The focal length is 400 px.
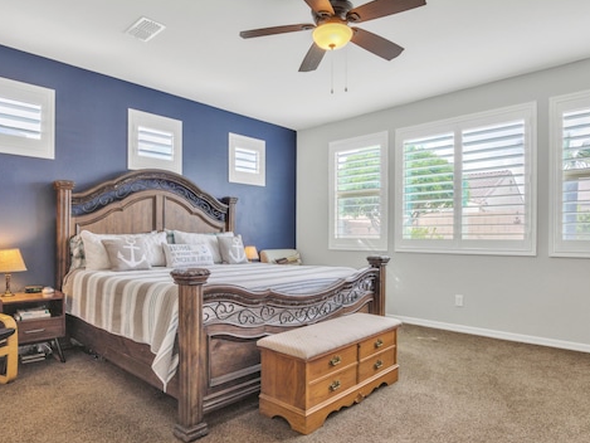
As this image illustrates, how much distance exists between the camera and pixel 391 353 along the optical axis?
9.48 ft

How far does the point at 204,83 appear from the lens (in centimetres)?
444

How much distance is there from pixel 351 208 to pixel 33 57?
4.00 meters

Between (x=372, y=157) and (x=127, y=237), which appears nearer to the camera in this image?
(x=127, y=237)

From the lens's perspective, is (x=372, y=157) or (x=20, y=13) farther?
(x=372, y=157)

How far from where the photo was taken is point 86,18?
3.10 m

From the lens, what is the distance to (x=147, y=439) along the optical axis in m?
2.08

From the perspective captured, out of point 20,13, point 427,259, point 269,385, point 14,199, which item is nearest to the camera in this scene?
point 269,385

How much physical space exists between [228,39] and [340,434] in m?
3.13

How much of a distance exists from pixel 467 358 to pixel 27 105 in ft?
15.2

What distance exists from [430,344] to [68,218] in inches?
149

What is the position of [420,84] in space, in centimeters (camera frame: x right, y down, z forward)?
(138, -150, 449)

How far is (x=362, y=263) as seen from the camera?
216 inches

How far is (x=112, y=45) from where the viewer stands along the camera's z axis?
140 inches

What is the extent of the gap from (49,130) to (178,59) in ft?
4.59

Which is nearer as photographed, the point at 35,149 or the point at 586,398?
the point at 586,398

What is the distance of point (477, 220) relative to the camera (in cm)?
449

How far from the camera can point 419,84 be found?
449 centimetres

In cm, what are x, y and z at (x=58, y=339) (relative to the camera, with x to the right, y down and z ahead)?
(-219, 109, 359)

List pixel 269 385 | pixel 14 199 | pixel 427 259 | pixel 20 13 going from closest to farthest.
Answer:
1. pixel 269 385
2. pixel 20 13
3. pixel 14 199
4. pixel 427 259

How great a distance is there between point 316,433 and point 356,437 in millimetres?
220

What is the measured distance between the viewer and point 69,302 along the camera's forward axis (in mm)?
3519

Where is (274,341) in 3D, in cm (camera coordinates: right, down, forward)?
(-12, 71, 230)
